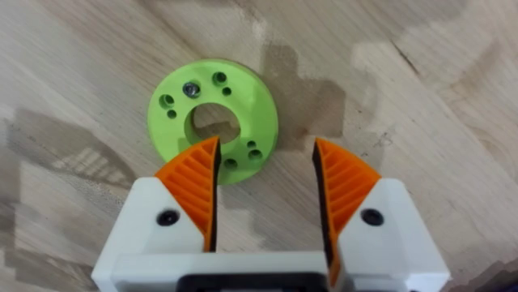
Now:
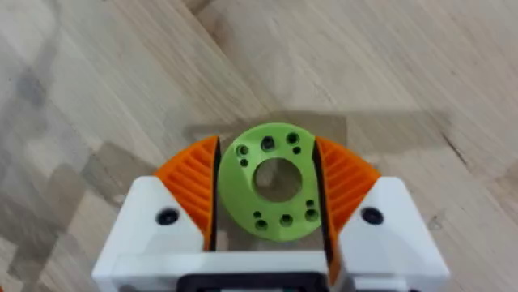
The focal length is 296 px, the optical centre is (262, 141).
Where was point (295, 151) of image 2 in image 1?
[225, 92]
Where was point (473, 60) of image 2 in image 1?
out of view
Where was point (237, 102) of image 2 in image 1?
[150, 40]
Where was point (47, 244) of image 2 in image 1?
[7, 216]
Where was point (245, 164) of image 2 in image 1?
[173, 115]
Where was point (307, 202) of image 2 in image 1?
[249, 143]
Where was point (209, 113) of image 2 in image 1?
[122, 59]
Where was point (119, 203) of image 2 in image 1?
[61, 171]
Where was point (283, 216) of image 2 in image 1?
[227, 160]
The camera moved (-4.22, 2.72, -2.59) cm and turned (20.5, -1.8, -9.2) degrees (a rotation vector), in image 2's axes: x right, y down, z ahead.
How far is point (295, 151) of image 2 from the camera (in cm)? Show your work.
Match in image 1: (225, 92)
Lens distortion: small
With the camera's turn undone = (225, 92) rotated by (-20.5, 1.8, 9.2) degrees = (234, 194)
Parallax in x = 234 - 295 = -61 px
Pixels from centre = 234 - 262 = -28 px
Depth = (focal length * move right - pixels from centre * move ahead) / parallax = (296 * (-4.22) - (-28) * (-2.59)) / (-61) = (-1249.12 - 72.52) / (-61) = -1321.64 / (-61) = 21.7 cm
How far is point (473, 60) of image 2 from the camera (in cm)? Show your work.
Match in image 1: out of view, so can't triangulate
Estimated depth ~ 22.3 cm
